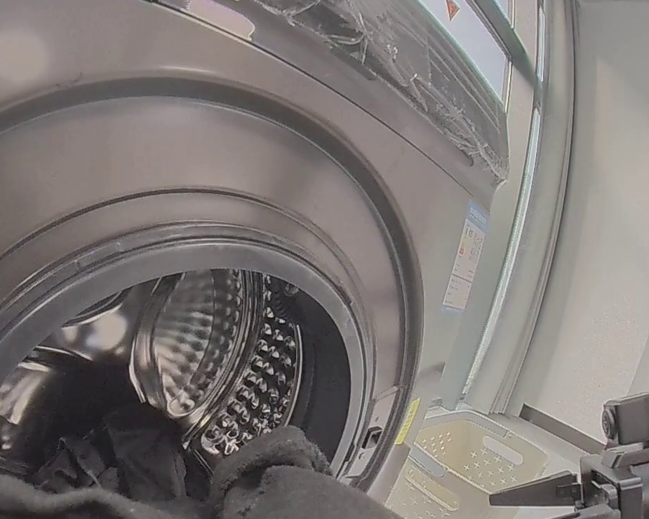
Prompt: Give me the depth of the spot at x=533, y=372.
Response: Somewhere near 83.6 inches.

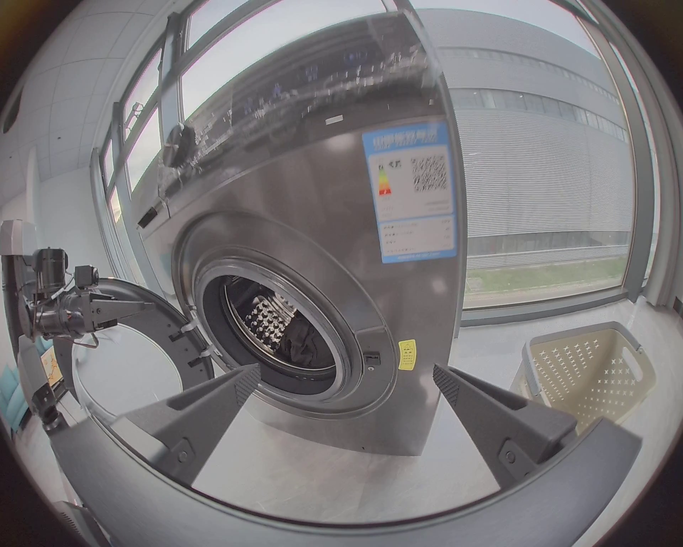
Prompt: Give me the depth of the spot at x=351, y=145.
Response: Somewhere near 5.1 inches.

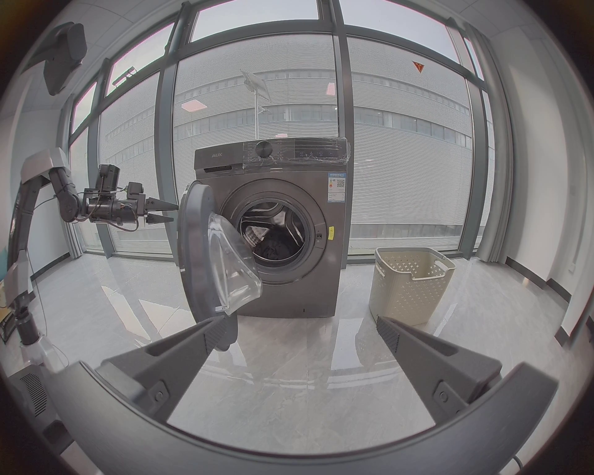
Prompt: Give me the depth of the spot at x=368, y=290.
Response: Somewhere near 38.5 inches.

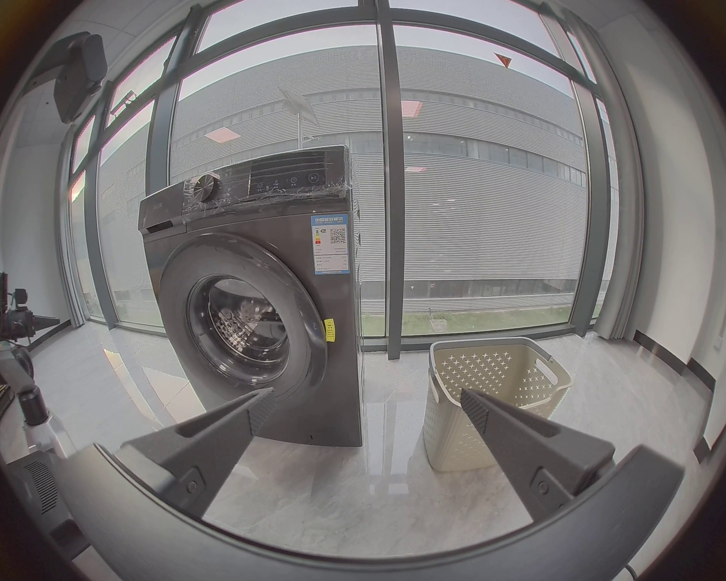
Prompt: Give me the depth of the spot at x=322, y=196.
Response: Somewhere near 12.6 inches.

